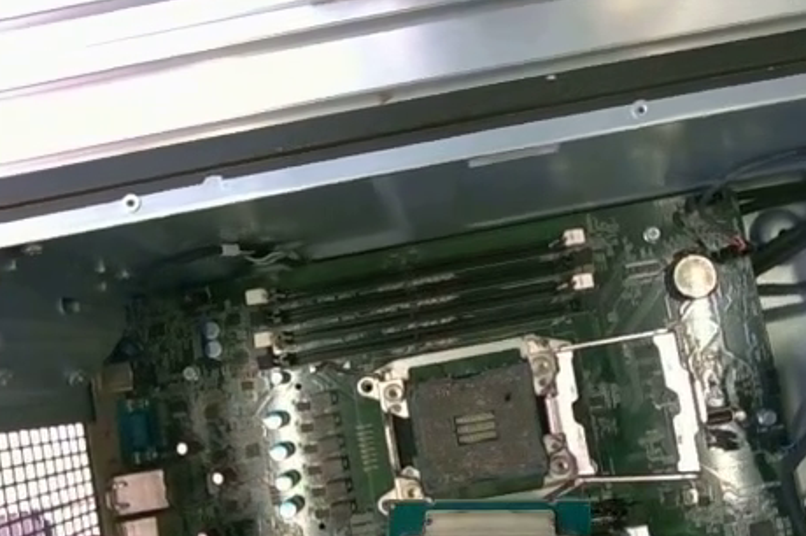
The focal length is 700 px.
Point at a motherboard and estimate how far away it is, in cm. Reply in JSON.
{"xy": [580, 356], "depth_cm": 32.7}
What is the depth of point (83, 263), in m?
0.253
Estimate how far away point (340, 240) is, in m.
0.322
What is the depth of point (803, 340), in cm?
33.9
